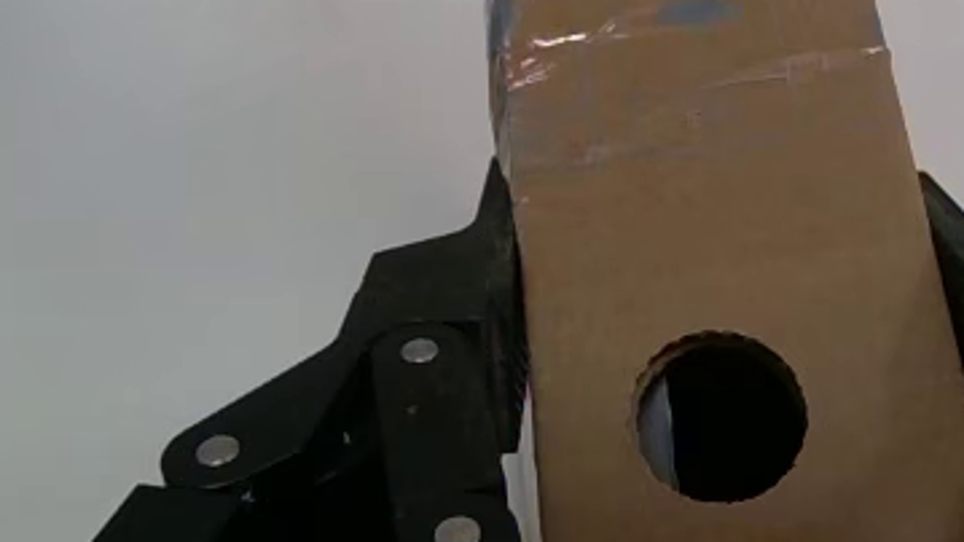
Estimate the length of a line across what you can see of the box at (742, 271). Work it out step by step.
Real size ≈ 4.8 cm
Edges: (528, 294), (929, 252)
Size in the image = √((929 - 528)² + (294 - 252)²) = 403 px
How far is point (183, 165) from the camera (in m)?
0.37
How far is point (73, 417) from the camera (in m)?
0.34
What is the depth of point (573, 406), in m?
0.13
